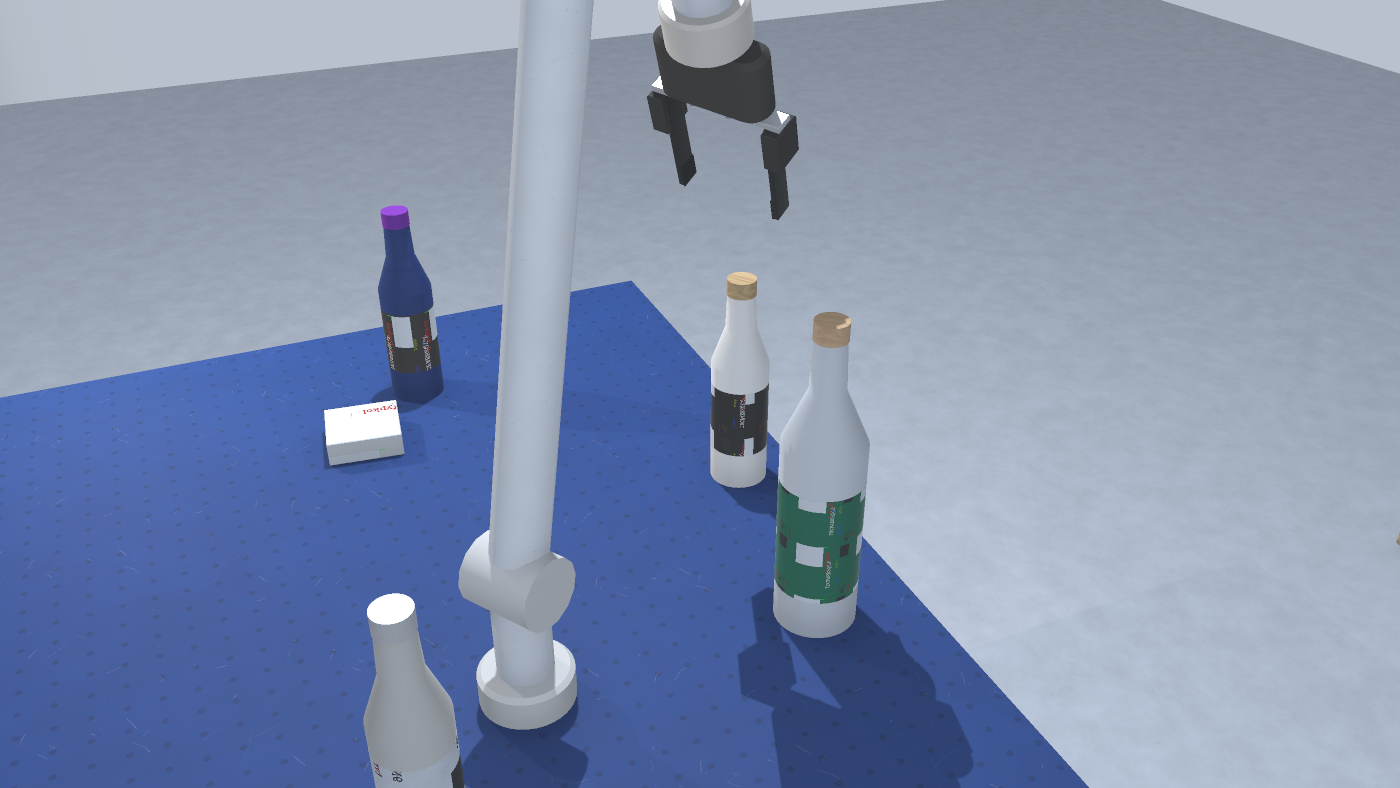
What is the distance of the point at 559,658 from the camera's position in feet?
3.355

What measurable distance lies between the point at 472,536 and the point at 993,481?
1.660 meters

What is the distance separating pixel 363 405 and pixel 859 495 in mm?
633

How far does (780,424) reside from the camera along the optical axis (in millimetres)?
2839

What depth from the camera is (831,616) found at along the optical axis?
1.084m

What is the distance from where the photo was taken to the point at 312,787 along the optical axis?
0.949m

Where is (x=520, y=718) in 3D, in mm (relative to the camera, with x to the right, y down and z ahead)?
(-146, 263, 989)

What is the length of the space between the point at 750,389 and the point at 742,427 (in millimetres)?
45

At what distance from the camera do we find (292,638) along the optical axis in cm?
109.5

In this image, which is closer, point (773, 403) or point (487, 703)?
point (487, 703)

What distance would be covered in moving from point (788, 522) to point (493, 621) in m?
0.262

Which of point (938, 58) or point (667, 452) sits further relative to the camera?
point (938, 58)

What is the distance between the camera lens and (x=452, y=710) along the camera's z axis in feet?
2.724

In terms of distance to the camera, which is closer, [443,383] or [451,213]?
[443,383]

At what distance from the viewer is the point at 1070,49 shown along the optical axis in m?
5.618

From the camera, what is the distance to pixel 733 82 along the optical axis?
93.5 cm

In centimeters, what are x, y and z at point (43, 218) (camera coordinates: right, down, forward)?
(-209.7, -56.1, 389.7)
